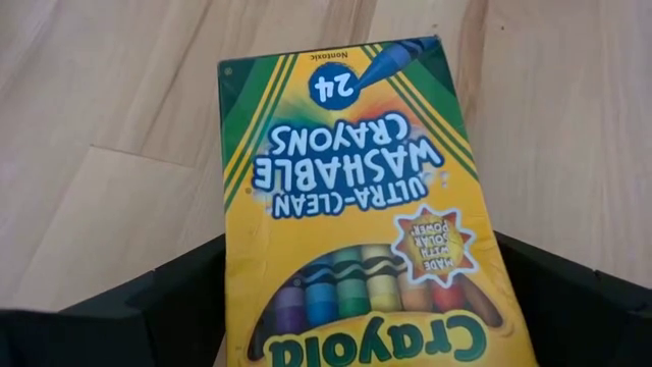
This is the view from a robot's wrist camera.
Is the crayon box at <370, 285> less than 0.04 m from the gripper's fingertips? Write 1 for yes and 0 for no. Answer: 1
